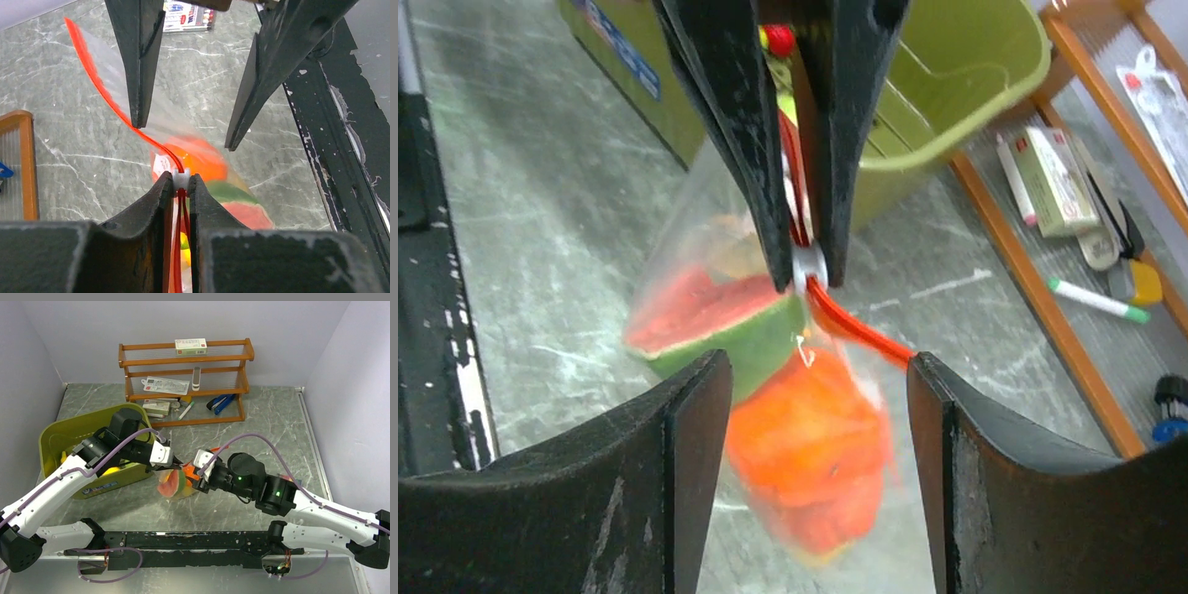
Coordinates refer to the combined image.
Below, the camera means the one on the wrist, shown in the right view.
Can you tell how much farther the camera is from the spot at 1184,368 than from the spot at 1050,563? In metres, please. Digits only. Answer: 0.469
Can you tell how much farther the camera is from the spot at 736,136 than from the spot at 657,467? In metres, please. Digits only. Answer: 0.027
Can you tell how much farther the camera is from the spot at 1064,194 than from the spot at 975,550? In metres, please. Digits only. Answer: 0.428
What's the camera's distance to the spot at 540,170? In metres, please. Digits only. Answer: 0.431
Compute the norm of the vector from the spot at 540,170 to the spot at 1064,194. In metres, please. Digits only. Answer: 0.469
